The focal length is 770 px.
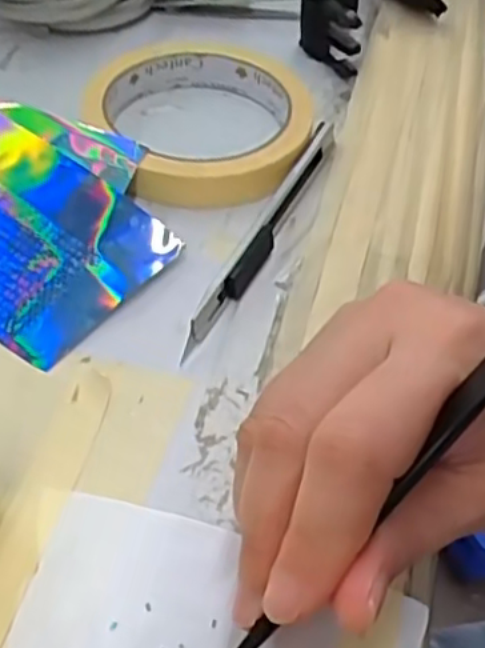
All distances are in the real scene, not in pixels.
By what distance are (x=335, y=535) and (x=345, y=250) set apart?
0.510 feet

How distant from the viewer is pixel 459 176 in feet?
1.13

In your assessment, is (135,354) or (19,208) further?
(19,208)

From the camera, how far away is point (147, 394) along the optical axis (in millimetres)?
254

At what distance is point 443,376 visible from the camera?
6.64 inches

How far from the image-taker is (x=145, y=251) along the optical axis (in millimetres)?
292

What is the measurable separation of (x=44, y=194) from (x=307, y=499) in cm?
18.7

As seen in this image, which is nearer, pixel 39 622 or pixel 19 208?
pixel 39 622

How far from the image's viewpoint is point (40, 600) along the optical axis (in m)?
0.20

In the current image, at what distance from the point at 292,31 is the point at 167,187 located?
15.1 cm

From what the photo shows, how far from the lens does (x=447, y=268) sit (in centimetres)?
30.1

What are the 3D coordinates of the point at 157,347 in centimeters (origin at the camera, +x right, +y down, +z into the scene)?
(-2.9, 0.8, 26.8)

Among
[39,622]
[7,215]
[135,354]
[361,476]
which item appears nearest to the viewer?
[361,476]

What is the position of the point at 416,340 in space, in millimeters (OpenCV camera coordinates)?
(40, 4, 180)

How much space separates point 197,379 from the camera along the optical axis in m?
0.26

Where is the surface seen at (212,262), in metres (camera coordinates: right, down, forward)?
(-0.011, -0.023, 0.295)

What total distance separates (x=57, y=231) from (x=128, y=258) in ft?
0.09

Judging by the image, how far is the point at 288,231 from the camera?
1.018 feet

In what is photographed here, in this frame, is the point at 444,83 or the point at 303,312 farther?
the point at 444,83

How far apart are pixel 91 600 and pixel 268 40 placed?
31.8 centimetres

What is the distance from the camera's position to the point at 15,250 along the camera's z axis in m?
0.29

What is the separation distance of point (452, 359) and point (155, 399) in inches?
4.37

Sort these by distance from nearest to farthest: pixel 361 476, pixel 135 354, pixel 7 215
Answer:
pixel 361 476 < pixel 135 354 < pixel 7 215
